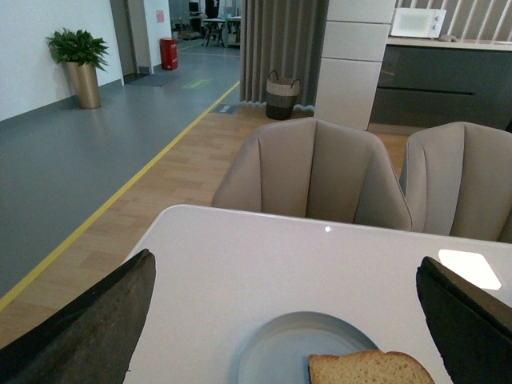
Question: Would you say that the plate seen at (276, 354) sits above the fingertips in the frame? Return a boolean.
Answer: False.

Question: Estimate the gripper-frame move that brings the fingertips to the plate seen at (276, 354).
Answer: 0.8 inches to the right / 13.3 inches down / 7.6 inches forward.

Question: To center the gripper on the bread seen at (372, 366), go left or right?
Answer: Right.

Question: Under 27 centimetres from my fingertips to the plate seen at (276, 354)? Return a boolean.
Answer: False

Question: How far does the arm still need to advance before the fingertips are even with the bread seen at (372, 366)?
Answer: 6.1 inches.

